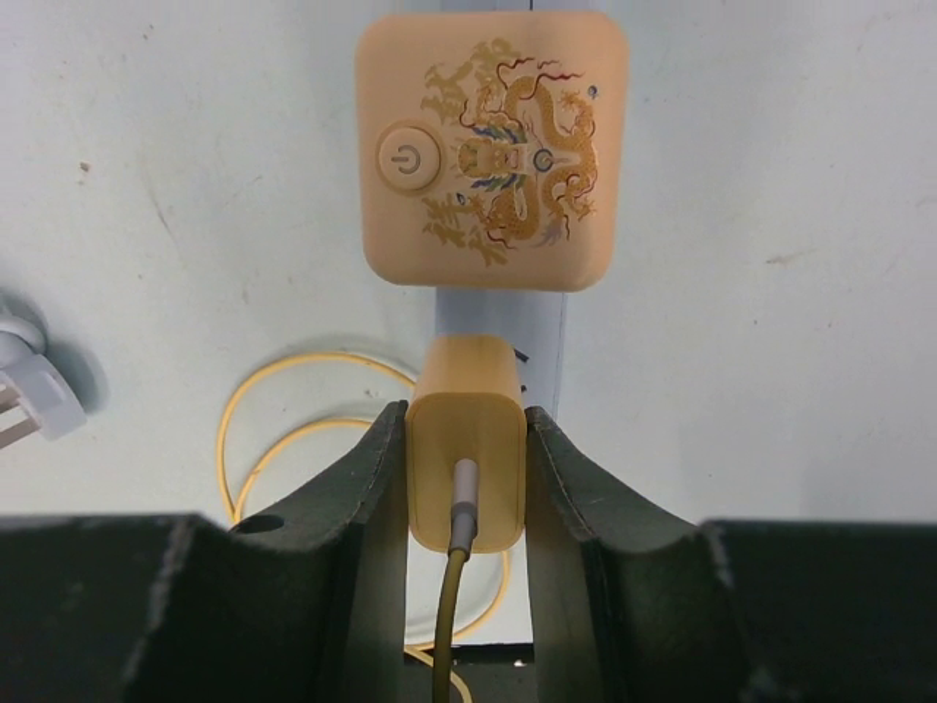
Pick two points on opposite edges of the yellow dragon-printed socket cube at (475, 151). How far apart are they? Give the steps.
True span ≈ 5.5 cm
Endpoints: (359, 151), (620, 151)
Span in pixels = 620 - 359 = 261 px
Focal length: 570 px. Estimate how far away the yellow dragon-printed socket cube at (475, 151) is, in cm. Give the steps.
Distance from the camera = focal length × true span / span in pixels = 570 × 5.5 / 261 = 12.0 cm
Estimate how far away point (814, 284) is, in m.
0.198
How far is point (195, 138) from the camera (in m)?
0.216
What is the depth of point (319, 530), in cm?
7.4
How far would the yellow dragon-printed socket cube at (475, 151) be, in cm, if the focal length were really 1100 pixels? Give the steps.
Distance from the camera = focal length × true span / span in pixels = 1100 × 5.5 / 261 = 23.2 cm
